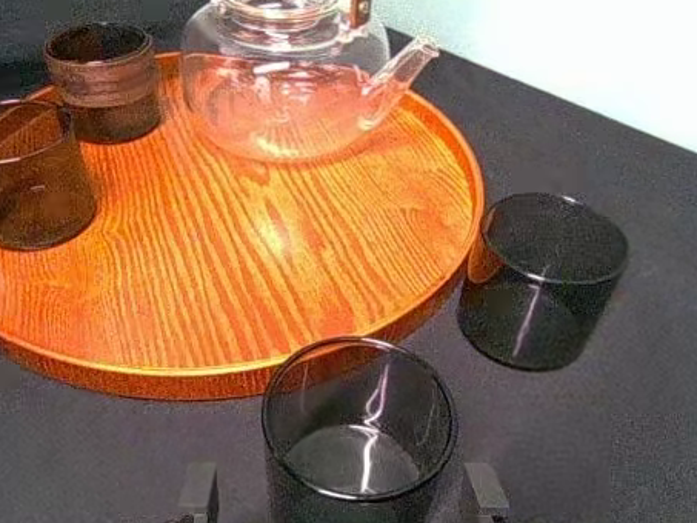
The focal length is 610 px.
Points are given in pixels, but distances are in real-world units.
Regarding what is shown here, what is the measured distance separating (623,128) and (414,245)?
22.8 centimetres

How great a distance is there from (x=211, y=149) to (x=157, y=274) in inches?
4.99

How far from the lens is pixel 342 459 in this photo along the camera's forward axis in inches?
9.75

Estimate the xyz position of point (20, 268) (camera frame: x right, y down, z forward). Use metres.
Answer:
(-0.178, 0.004, 0.319)

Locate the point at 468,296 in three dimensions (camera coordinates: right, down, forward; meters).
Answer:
(0.058, 0.017, 0.298)

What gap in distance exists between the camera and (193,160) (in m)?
0.41

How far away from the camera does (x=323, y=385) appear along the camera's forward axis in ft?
0.79

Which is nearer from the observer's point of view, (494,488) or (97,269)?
(494,488)

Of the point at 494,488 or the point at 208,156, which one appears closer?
the point at 494,488

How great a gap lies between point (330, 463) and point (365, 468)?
0.048 feet

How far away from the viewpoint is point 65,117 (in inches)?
12.97

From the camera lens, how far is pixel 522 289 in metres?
0.27

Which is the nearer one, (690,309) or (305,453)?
(305,453)

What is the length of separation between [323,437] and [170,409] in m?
0.07

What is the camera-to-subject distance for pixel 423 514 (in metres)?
0.21

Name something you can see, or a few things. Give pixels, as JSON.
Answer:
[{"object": "dark smoked glass", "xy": [359, 448]}]

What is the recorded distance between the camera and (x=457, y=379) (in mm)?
285

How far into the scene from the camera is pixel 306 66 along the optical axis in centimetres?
36.9
